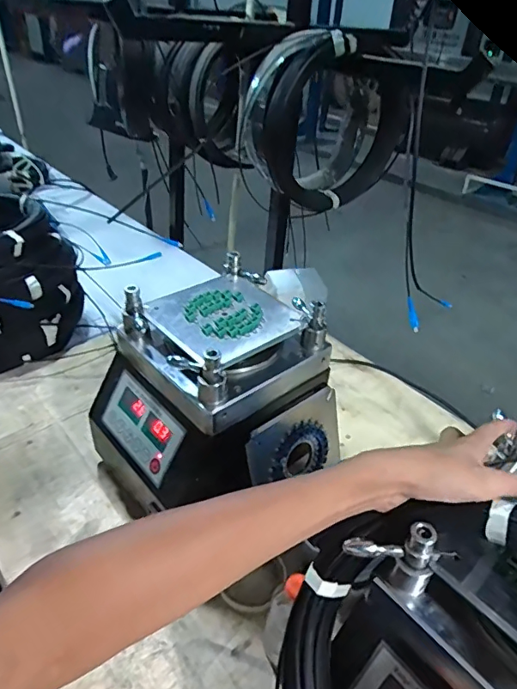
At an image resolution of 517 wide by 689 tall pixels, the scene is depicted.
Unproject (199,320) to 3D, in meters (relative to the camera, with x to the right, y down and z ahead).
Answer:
(-0.077, -0.031, 0.645)

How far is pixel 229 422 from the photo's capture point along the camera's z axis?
0.597m

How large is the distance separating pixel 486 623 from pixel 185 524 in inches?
10.01

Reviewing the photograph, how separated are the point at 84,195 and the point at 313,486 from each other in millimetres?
1904

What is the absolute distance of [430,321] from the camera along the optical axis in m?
2.563

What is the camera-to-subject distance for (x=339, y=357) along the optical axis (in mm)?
1028

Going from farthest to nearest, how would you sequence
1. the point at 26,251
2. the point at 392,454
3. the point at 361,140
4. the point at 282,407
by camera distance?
1. the point at 361,140
2. the point at 26,251
3. the point at 282,407
4. the point at 392,454

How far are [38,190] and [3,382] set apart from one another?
3.954 feet

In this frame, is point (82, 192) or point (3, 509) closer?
point (3, 509)

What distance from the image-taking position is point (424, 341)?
8.418 feet

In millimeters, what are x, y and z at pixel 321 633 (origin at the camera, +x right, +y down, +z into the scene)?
(54, 248, 422)

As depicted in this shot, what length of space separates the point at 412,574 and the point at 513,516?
0.300 ft

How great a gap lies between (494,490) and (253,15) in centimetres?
113.1

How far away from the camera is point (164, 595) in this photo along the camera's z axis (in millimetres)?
322

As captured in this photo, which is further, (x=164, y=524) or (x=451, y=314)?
(x=451, y=314)

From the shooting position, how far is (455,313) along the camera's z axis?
2.492m

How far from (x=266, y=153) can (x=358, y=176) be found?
251mm

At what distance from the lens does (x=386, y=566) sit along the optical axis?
41.9 cm

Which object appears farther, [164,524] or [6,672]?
[164,524]

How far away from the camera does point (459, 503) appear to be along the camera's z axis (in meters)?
0.377

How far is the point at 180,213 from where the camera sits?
61.99 inches

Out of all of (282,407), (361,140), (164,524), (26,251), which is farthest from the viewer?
(361,140)

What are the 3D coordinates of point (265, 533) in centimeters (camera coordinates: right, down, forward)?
(0.5, 13.3, 34.5)
